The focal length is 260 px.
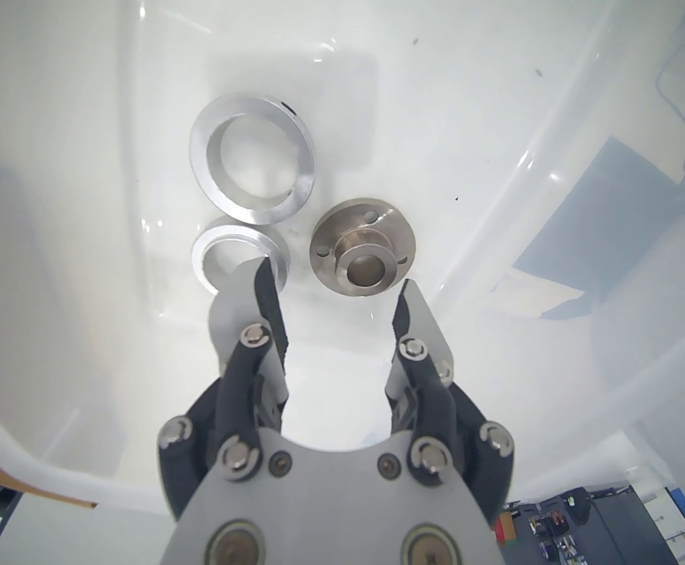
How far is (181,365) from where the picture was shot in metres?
0.193

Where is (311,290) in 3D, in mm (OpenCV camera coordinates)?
(-13, 3, 156)

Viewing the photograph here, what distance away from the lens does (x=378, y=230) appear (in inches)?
4.87

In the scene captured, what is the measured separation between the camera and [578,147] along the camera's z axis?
0.368ft

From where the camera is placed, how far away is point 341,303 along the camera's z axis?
0.161 m

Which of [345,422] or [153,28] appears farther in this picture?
[345,422]

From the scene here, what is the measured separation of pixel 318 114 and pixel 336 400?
0.212 metres

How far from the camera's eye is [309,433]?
26.4 cm

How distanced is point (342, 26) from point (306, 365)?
0.191 meters

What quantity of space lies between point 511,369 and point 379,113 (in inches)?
9.02

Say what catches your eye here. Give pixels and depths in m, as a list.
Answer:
- flange (363,245): 0.118 m

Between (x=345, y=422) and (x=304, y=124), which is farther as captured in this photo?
(x=345, y=422)

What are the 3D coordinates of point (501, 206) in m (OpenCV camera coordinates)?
(0.086, -0.041, 0.129)

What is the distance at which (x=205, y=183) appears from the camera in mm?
106

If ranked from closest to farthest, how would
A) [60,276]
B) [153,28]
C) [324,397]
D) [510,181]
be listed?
[153,28] < [510,181] < [60,276] < [324,397]

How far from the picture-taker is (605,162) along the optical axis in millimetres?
117

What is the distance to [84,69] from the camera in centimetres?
9.0
